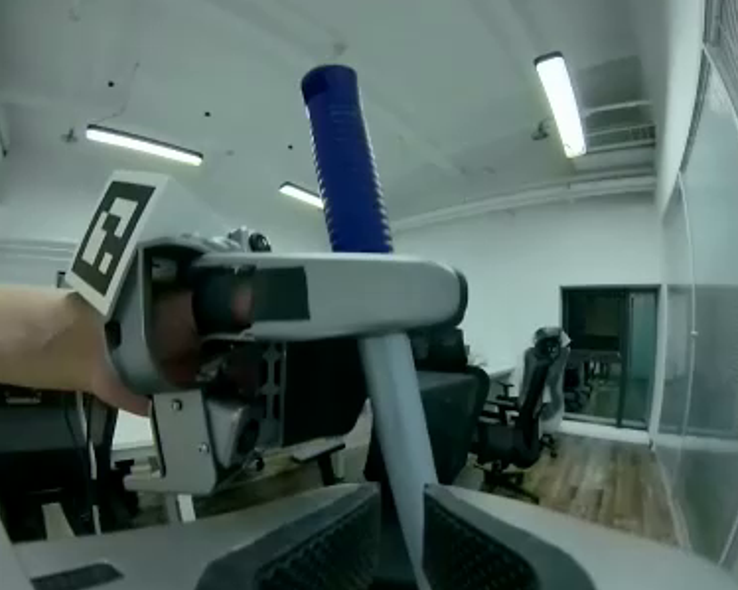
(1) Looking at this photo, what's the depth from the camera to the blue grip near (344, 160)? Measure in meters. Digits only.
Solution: 0.133
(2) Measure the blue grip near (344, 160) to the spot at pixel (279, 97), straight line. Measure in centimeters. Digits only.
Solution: 362.0
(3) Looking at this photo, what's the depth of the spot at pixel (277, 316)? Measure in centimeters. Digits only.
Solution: 10.3
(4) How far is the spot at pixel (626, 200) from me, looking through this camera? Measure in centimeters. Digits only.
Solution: 292.8
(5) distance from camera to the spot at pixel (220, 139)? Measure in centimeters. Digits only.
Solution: 354.2
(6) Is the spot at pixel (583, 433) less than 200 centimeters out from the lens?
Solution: No.
